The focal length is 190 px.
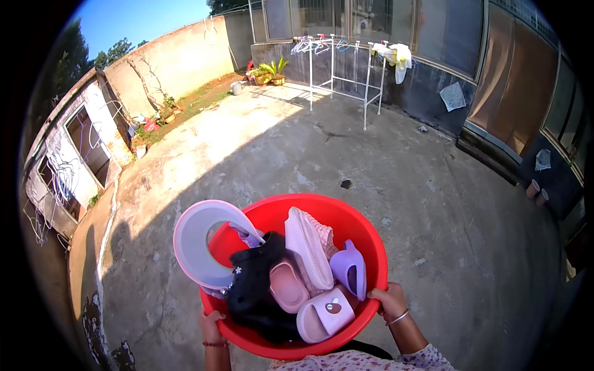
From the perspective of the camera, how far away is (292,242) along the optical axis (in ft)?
1.50

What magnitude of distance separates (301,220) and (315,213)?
13.5 centimetres

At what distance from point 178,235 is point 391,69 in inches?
133.52

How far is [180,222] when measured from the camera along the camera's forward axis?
0.37 m

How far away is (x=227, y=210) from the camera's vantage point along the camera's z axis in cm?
42.6

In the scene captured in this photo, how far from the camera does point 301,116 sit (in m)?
3.26

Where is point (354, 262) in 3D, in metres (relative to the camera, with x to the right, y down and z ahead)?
(0.100, 0.173, 0.398)

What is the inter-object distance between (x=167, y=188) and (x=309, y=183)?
217.7 centimetres

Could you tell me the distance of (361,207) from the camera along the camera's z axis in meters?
1.88

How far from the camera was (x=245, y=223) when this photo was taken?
45.8 centimetres

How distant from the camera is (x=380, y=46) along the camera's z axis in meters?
1.80

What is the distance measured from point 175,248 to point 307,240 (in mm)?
333

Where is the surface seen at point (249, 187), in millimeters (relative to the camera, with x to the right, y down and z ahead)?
(-710, 17, 2142)

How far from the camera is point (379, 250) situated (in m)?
0.45

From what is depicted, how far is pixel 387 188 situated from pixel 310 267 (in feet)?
5.97

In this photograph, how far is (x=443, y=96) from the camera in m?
2.51

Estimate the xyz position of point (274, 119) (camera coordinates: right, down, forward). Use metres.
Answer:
(-0.639, -1.193, 3.264)
